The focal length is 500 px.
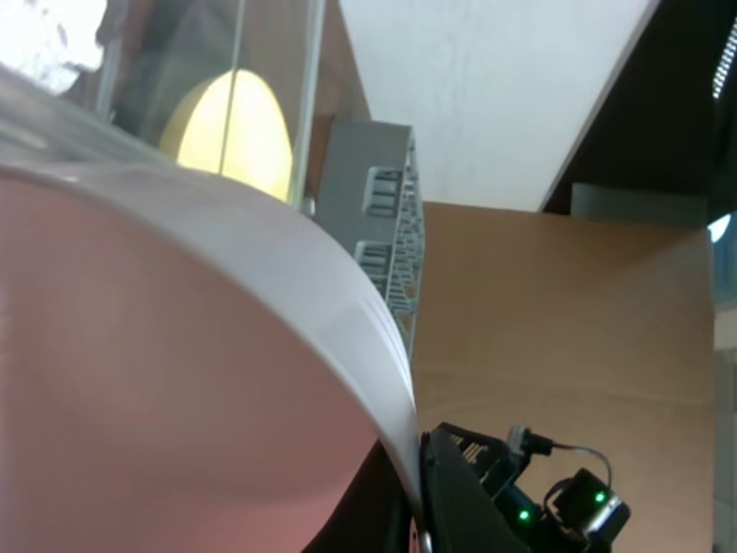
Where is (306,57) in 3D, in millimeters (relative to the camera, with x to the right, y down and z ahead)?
(-62, -223, 515)

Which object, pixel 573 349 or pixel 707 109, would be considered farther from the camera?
pixel 573 349

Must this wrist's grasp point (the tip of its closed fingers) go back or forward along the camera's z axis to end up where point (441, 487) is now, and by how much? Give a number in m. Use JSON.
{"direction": "back", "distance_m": 0.027}

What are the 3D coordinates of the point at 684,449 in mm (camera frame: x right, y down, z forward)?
(685, 376, 1019)

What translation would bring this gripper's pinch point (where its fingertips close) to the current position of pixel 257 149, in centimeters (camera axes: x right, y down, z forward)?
(-8.8, -12.8, 28.2)

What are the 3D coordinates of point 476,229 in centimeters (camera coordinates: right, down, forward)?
(26.4, -11.3, 119.4)

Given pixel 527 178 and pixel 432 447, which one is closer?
pixel 432 447

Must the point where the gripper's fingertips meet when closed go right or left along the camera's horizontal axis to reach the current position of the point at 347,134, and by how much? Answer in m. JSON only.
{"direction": "left", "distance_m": 0.032}

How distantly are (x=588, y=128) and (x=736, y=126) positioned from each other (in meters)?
0.245

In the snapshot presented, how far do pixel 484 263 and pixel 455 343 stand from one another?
203 mm

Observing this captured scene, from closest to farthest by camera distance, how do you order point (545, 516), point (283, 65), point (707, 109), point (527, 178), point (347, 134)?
point (283, 65) → point (545, 516) → point (347, 134) → point (707, 109) → point (527, 178)

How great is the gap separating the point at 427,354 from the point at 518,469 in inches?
22.51

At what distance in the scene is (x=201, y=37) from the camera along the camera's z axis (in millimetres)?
321

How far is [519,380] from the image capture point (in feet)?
3.621

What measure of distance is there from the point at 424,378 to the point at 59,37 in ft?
3.326

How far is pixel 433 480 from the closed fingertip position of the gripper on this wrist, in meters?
0.025

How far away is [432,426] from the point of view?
3.644 feet

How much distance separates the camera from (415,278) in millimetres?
1064

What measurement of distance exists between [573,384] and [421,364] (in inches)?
13.57

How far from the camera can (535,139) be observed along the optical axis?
87.0cm

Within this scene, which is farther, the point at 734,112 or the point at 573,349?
the point at 573,349

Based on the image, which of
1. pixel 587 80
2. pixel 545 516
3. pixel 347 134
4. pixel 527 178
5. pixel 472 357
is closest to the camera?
pixel 545 516

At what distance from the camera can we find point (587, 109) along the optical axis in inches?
29.95

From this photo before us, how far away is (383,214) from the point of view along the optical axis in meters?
0.600

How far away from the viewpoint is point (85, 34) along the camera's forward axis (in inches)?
8.99

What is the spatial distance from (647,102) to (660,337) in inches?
22.34

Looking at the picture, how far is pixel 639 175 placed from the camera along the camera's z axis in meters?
0.982
